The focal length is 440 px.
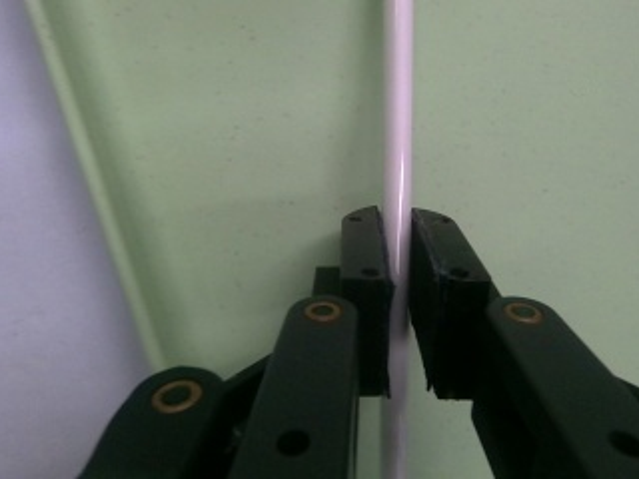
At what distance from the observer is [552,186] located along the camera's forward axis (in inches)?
4.98

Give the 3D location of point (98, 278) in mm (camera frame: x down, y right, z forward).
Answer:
(8, -47, 96)

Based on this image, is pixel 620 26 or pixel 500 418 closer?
pixel 500 418

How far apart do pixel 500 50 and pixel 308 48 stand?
0.060 metres

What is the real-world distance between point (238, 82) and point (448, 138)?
57 mm

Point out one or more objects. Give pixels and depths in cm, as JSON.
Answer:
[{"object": "thin stick", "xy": [398, 128], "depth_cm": 10.7}]

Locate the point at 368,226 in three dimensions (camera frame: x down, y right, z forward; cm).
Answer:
(-0.3, 1.0, 9.1)

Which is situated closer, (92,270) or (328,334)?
(328,334)

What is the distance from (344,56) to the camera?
0.368 feet

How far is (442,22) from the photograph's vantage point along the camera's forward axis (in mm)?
121

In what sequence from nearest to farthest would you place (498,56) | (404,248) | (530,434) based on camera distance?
(530,434) → (404,248) → (498,56)

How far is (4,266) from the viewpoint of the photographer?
0.301 feet

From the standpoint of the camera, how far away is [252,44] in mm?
106

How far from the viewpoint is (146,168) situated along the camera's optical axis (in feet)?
0.318

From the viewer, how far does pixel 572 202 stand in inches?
5.04

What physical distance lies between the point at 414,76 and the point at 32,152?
93 millimetres

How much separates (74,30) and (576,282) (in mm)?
144

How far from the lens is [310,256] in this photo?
105mm
